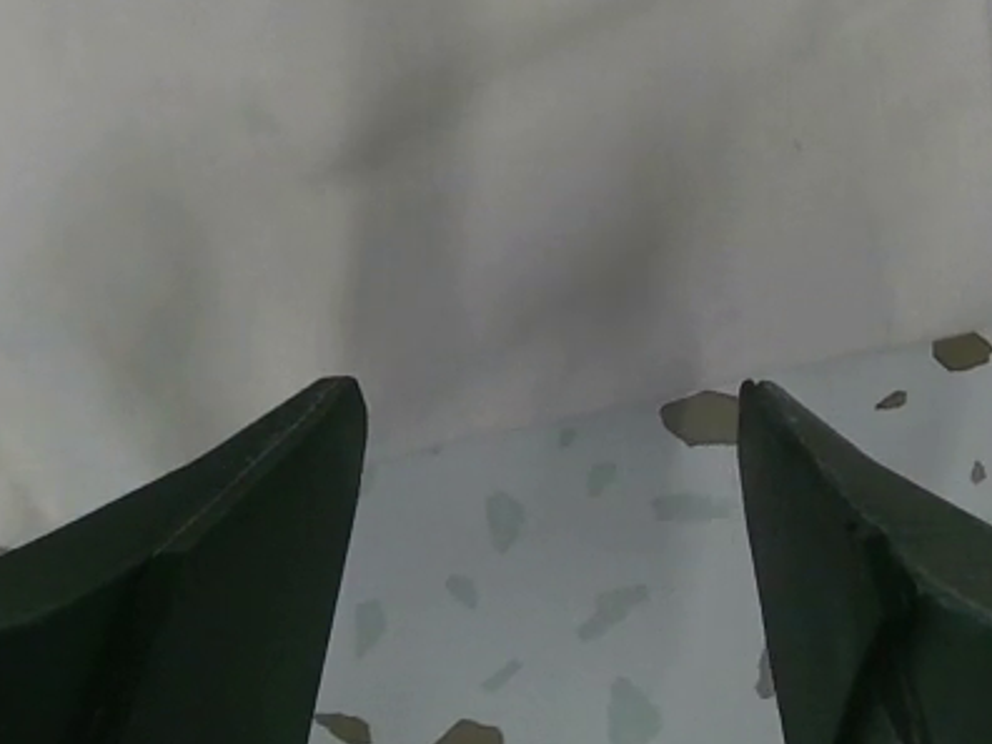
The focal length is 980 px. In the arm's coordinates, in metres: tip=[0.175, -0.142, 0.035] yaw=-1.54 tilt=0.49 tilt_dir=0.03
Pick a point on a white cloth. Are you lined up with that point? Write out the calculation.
White cloth: pixel (467, 21)
Where the gripper would land: (555, 313)
Error right in the picture ≈ -0.013 m
Error up in the picture ≈ 0.052 m
Picture right, in the arm's axes = (cos(yaw), sin(yaw)) = (cos(-1.54), sin(-1.54)) = (0.031, -1.000)
Picture up, in the arm's axes = (-sin(yaw), cos(yaw)) = (1.000, 0.031)
Move = error right × picture right + error up × picture up = -0.013 × (0.031, -1.000) + 0.052 × (1.000, 0.031) = (0.052, 0.015) m
Goal = tip + move = (0.175, -0.142) + (0.052, 0.015) = (0.227, -0.127) m
Distance to move = √(0.052² + 0.015²) = 0.054 m
Lined up (within 0.02 m)? 0.054 ≥ 0.02, so no
